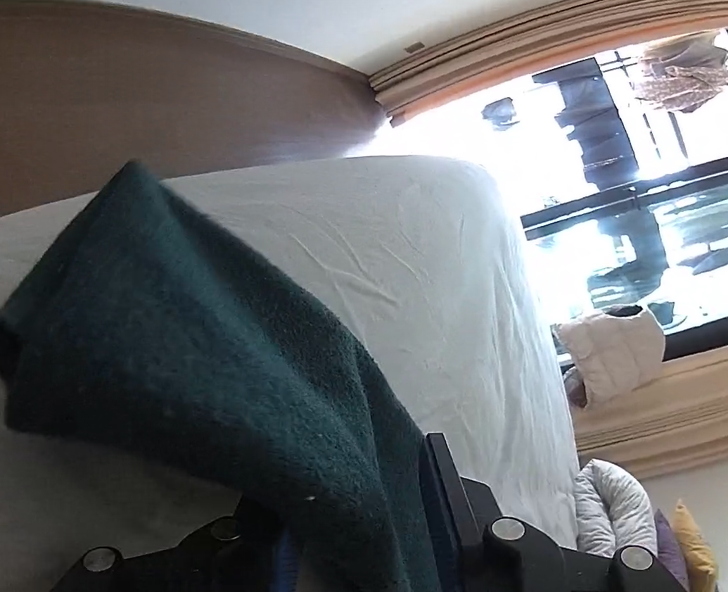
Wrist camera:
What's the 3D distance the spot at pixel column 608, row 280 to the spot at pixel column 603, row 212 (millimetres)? 781 mm.
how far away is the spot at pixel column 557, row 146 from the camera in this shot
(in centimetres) 294.5 cm.
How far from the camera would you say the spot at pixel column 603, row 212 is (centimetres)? 238.7 cm.
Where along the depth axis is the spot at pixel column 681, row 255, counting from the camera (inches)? 101.8 in.
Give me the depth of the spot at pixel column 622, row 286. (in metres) 2.893 m.
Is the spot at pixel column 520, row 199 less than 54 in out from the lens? No.
